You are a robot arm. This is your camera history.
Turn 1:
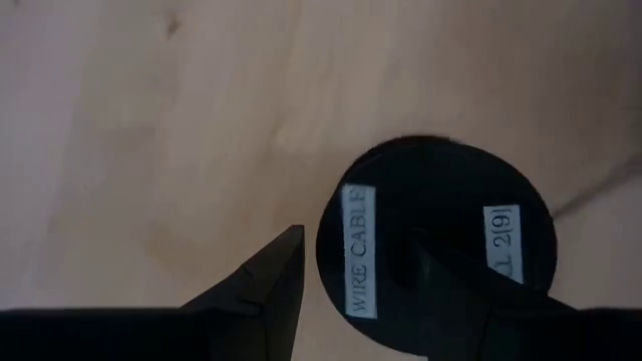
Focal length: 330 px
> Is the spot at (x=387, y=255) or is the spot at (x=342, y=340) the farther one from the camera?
the spot at (x=342, y=340)
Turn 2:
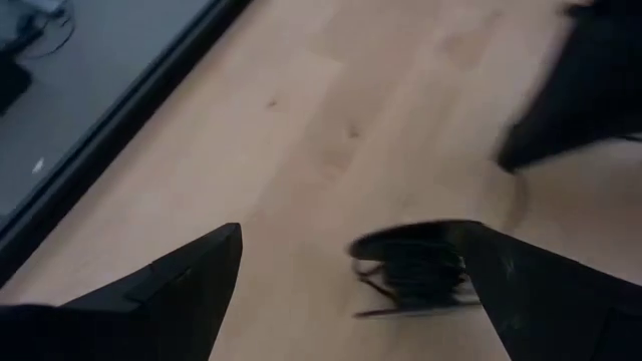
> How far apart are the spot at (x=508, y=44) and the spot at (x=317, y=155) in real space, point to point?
17.2 cm
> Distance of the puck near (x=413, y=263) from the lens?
18.4 cm
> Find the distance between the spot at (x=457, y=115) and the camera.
23.0 cm
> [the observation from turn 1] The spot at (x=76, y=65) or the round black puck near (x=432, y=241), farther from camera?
the spot at (x=76, y=65)
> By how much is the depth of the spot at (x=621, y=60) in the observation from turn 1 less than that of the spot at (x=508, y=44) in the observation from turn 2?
12.1 cm
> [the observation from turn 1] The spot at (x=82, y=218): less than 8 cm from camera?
no
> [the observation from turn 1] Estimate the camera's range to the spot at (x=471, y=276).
7.0 cm
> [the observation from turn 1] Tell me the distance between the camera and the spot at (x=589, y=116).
12.9 cm
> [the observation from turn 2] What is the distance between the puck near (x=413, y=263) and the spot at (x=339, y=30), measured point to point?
20.8 cm
